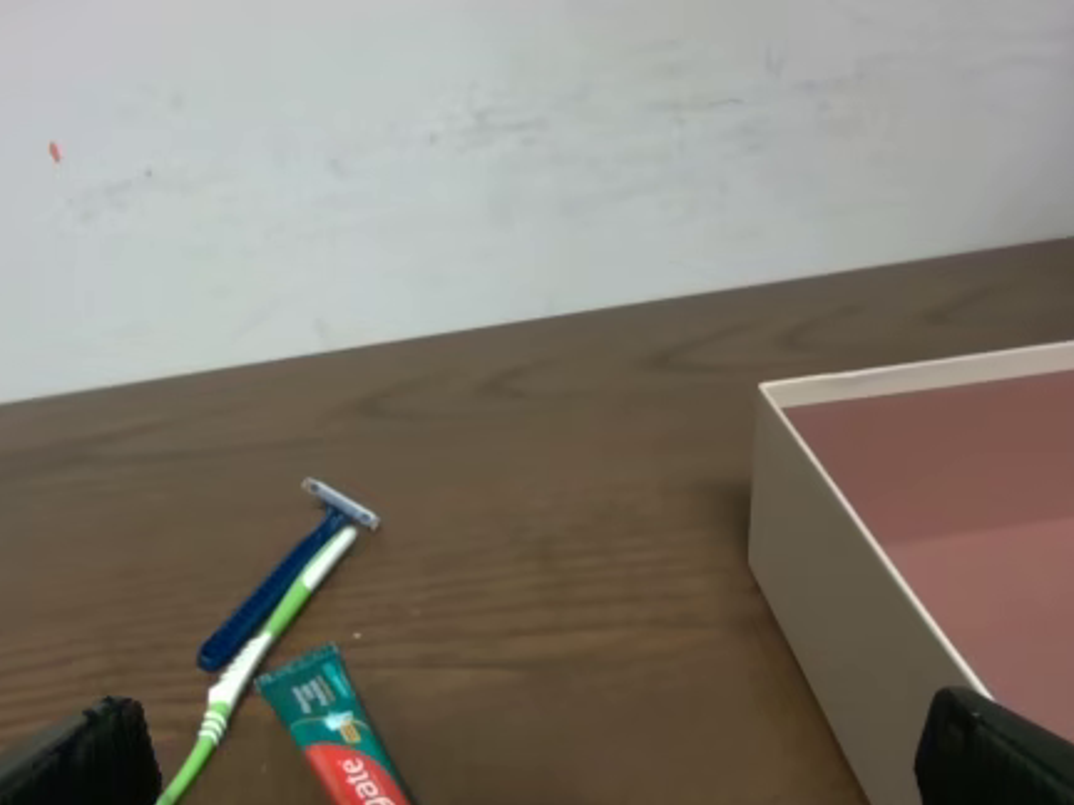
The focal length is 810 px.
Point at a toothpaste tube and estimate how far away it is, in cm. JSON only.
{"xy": [307, 691], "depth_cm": 31.3}
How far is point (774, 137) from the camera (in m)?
0.579
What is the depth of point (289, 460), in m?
0.487
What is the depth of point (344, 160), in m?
0.545
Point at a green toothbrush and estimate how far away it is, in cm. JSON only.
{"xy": [229, 684], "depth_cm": 32.1}
